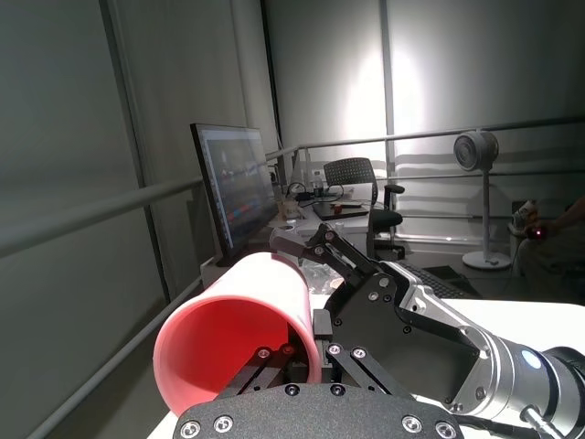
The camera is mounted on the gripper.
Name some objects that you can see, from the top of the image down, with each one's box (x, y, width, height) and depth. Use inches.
black computer monitor: [191, 123, 87, 137], 43.3 in
white standing fan: [453, 131, 58, 139], 93.6 in
black office chair: [324, 157, 81, 102], 111.9 in
clear plastic bottle: [313, 171, 11, 27], 82.4 in
black laptop: [313, 202, 56, 18], 67.0 in
clear plastic bag: [300, 260, 43, 35], 42.5 in

